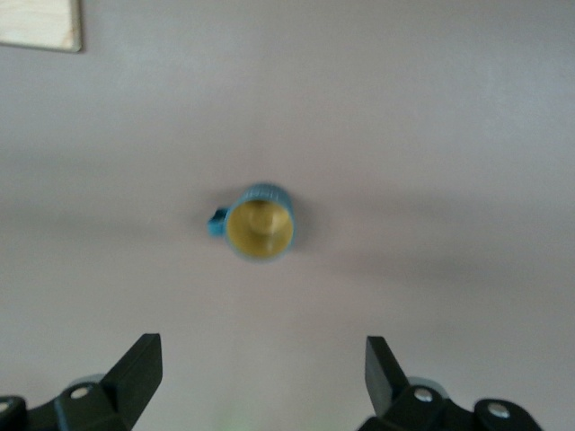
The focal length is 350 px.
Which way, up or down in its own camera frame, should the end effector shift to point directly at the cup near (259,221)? up
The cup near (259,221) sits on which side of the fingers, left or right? left
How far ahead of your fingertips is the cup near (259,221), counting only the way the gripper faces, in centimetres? 34.0
